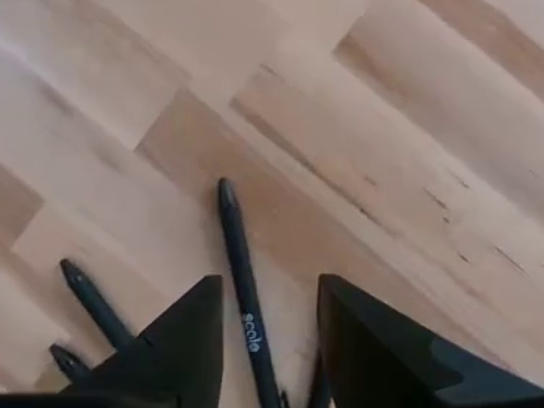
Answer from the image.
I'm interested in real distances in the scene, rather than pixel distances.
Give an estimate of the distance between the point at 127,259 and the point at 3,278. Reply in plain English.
They're about 6.3 cm apart.

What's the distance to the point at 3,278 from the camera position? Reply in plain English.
Around 22.5 cm.

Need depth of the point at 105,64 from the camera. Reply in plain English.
Close to 22.6 cm.

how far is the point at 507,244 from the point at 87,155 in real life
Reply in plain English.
Roughly 21.1 cm.

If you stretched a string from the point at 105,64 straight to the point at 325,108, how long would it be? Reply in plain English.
It's about 10.9 cm.

